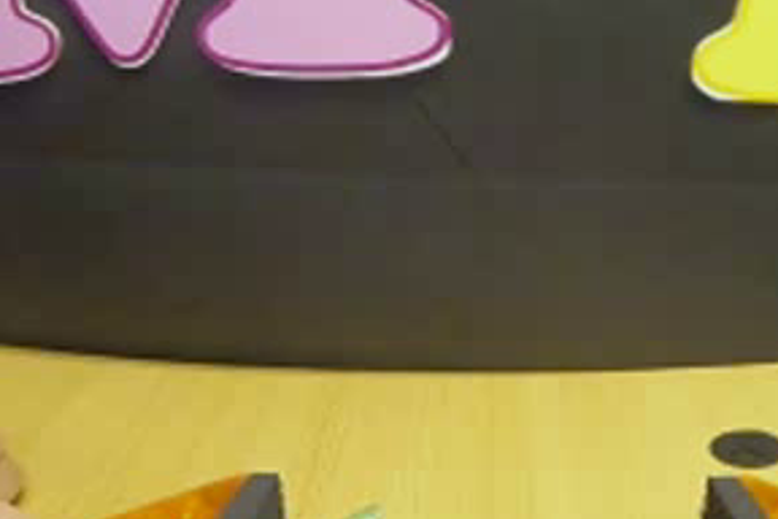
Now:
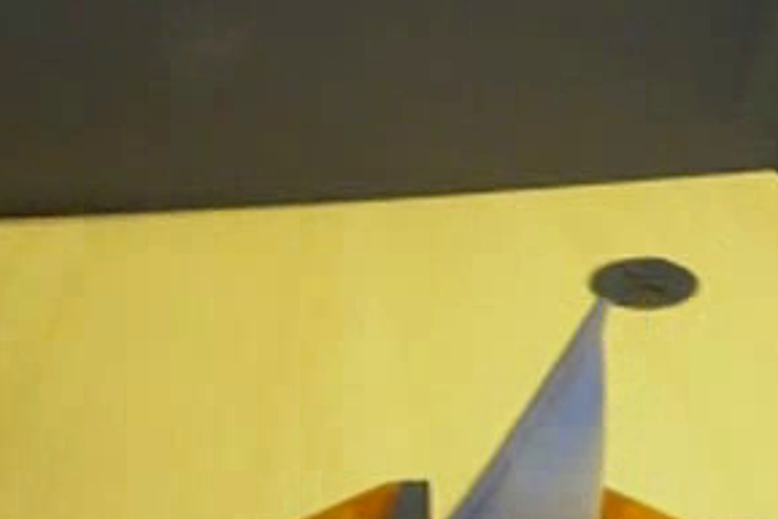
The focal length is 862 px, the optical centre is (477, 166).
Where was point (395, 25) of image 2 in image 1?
[586, 252]
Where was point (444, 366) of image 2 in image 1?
[612, 513]
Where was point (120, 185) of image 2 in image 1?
[354, 351]
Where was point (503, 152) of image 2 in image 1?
[653, 344]
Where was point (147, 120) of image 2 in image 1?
[385, 308]
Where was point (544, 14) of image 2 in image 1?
[697, 246]
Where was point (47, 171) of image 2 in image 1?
[296, 337]
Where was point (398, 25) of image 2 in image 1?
[588, 252]
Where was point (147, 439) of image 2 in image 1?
out of view
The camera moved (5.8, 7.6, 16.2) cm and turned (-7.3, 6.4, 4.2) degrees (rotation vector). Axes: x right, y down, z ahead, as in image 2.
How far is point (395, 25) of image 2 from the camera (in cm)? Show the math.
In image 1: (586, 252)
Lens distortion: too large to triangulate
Depth by eye ≈ 47.5 cm
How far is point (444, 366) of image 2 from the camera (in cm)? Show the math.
In image 1: (612, 513)
Lens distortion: too large to triangulate
Depth by eye ≈ 36.9 cm
